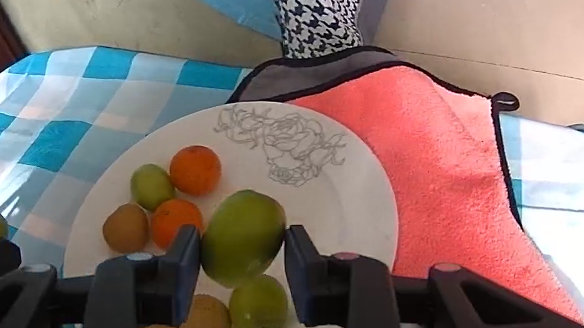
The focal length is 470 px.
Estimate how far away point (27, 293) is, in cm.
7.7
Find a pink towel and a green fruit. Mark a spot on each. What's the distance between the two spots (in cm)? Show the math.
Pink towel: at (432, 136), depth ≈ 26.0 cm
Green fruit: at (240, 243), depth ≈ 13.6 cm
Offset across the image ≈ 11.8 cm
Depth offset = 26.0 - 13.6 = 12.4 cm
Distance = √(offset across the image² + depth offset²) = √(11.8² + 12.4²) = 17.1 cm
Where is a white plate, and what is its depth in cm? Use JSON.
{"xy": [289, 153], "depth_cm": 30.4}
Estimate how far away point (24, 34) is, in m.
0.510
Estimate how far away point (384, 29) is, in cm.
90.6
